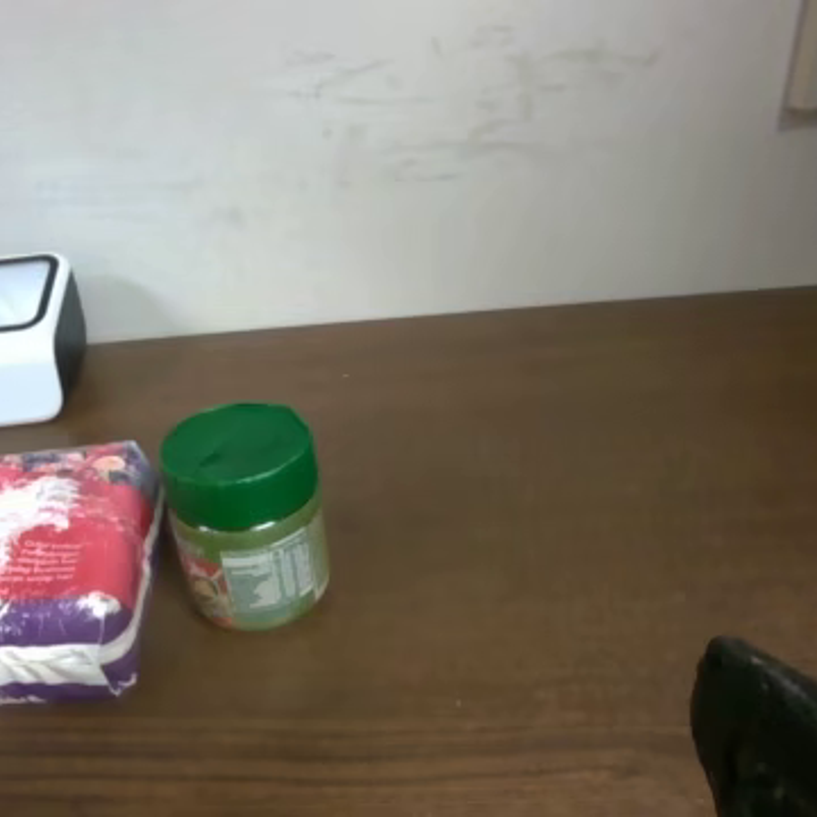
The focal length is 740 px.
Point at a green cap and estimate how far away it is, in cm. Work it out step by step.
Pixel: (239, 457)
Endpoints: (167, 481), (314, 452)
Size in pixels = sqrt((314 - 167)**2 + (481 - 452)**2) = 150 px
Physical size ~ 6.1 cm
Depth = focal length * physical size / size in pixels = 740 * 6.1 / 150 = 30.1 cm
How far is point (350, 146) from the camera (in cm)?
56.1
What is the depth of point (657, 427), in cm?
44.5
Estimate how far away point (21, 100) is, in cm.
54.7
